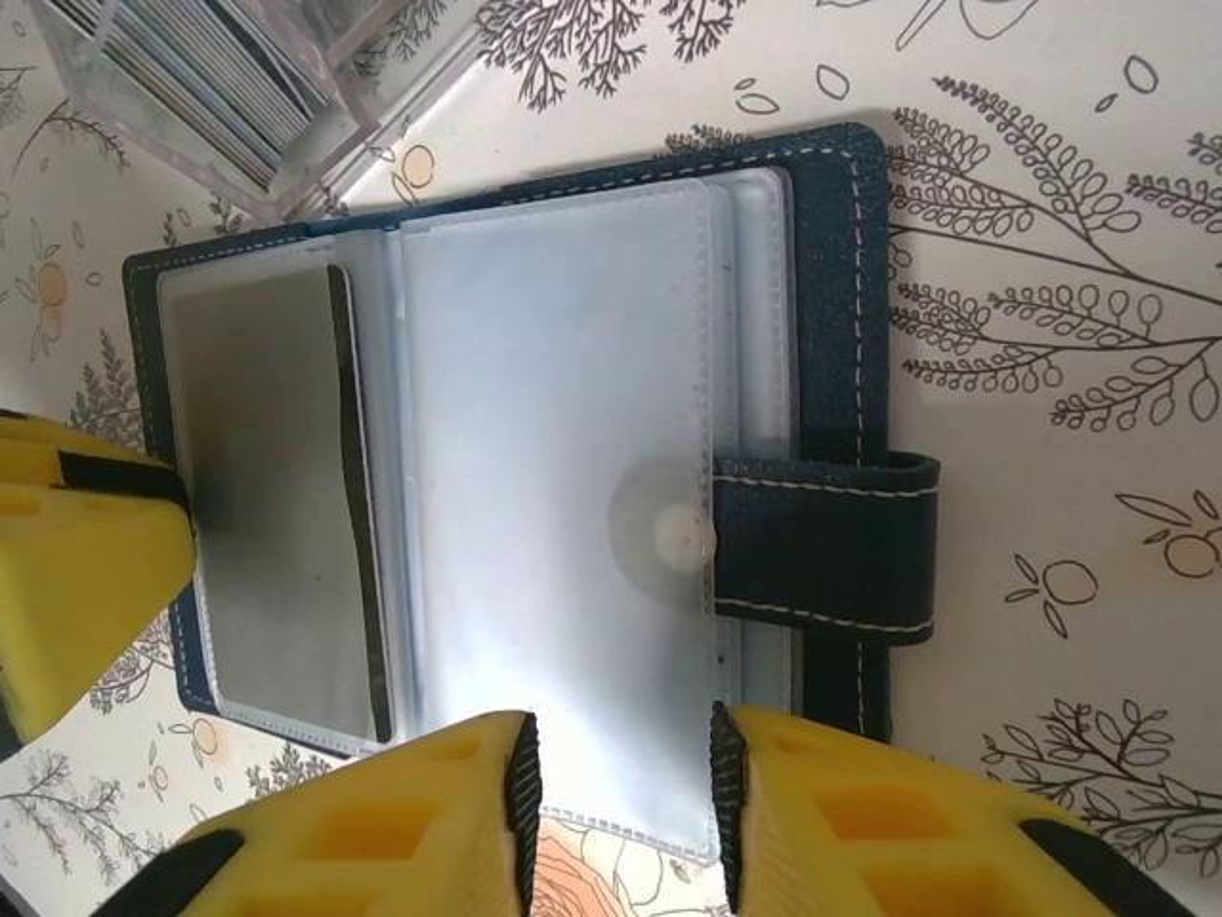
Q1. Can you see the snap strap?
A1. yes

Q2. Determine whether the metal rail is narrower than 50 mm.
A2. I don't see the metal rail anywhere in the frame.

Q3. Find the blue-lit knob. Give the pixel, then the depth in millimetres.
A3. I can't tell, because I don't see any blue-lit knob.

